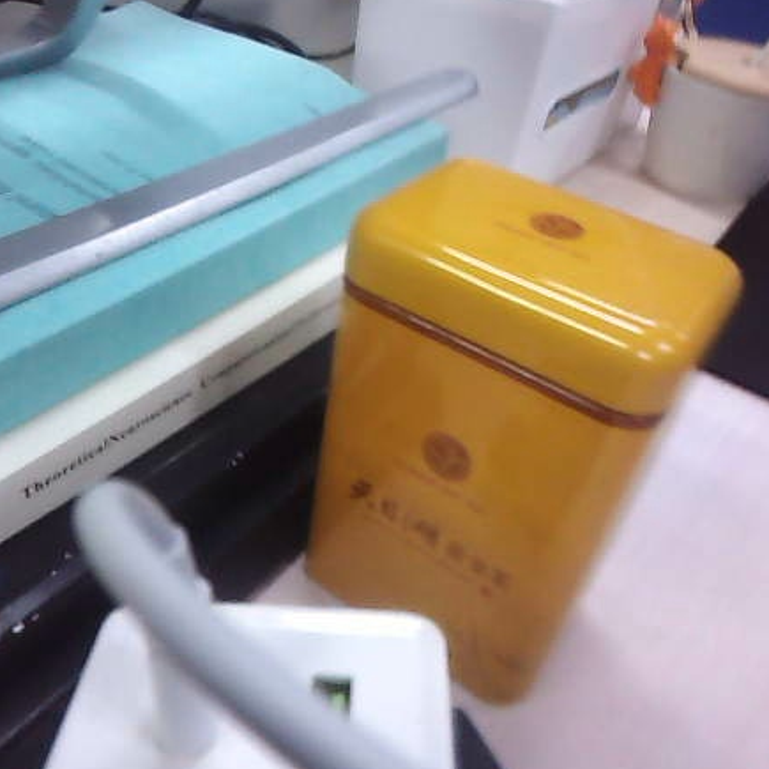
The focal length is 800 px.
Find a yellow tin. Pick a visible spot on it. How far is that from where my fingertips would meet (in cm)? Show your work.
Where the fingertips would meet: pixel (258, 723), depth ≈ 9.5 cm
Yellow tin: pixel (524, 333), depth ≈ 17.0 cm
Ahead = object depth − fingertip depth = 17.0 − 9.5 = 7.5 cm
Right of the fingertips ≈ 4.9 cm
Down from the fingertips ≈ -5.2 cm
Total distance = √(ahead² + right² + down²) = √(7.5² + 4.9² + (-5.2)²) = 10.4 cm
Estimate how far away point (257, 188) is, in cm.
26.4
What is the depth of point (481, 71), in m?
0.440
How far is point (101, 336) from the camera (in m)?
0.215
